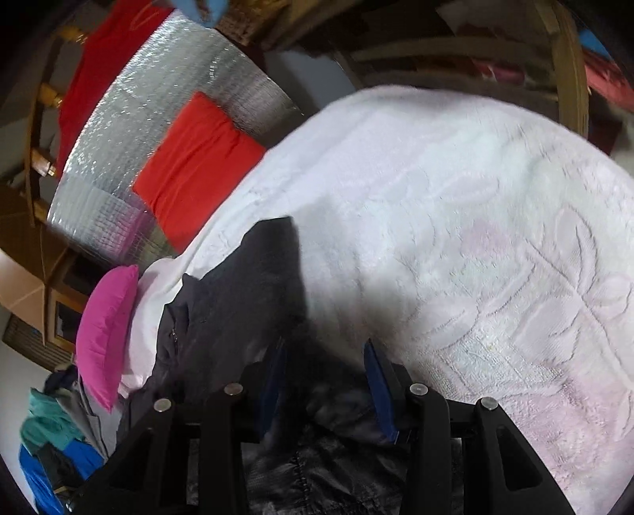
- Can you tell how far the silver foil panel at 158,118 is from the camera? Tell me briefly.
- Somewhere near 0.54 m.
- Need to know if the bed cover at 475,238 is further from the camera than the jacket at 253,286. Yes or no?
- no
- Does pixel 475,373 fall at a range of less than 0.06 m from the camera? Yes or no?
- no
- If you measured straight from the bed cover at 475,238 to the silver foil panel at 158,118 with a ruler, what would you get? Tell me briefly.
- ~0.91 m
